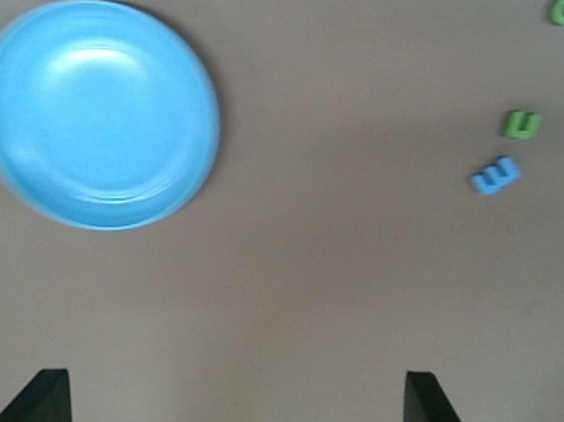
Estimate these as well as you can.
[request] Is the point at [526, 45] more remote from the camera than the point at [446, 421]? Answer yes or no.
[reply] Yes
[request] How much extra distance from the camera does the point at [367, 386] have compared with the point at [488, 109]? Tell me briefly.
[reply] By about 11.4 cm.
[request] Which one is more distant from the lens: the point at [51, 198] or the point at [551, 315]? Tell me briefly.
[reply] It would be the point at [551, 315].
[request] the depth at the point at [526, 6]? Tell me briefly.
[reply] 47.0 cm, roughly.
[request] Roughly how far is the point at [488, 109] from the point at [446, 421] in the actual scene? Tell me briefly.
[reply] Roughly 42.9 cm.
